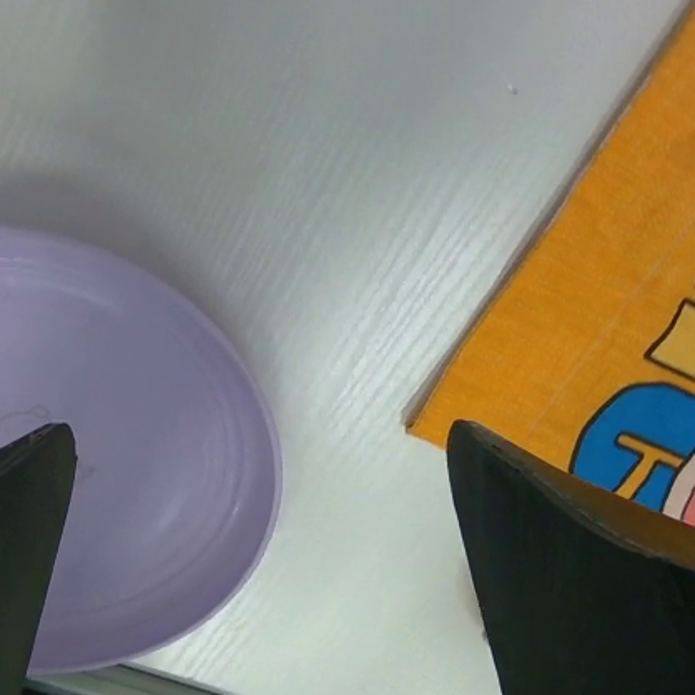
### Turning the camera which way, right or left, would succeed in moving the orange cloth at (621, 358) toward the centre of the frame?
right

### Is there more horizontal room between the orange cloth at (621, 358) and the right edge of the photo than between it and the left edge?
no

